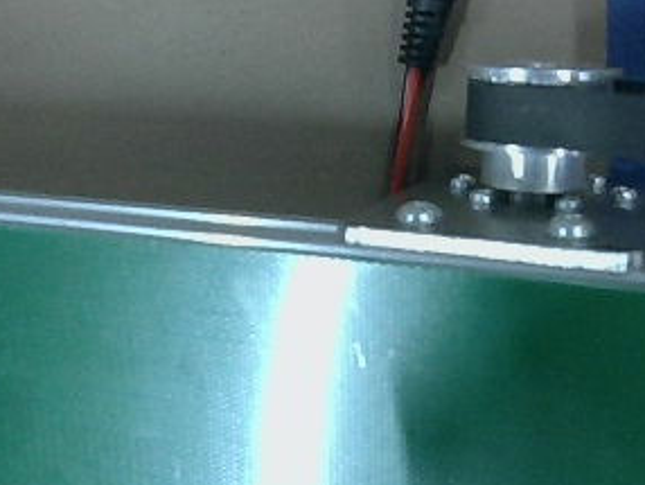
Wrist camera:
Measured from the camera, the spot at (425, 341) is 165mm away.
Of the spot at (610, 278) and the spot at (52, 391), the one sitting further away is the spot at (52, 391).
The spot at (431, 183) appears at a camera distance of 230mm.
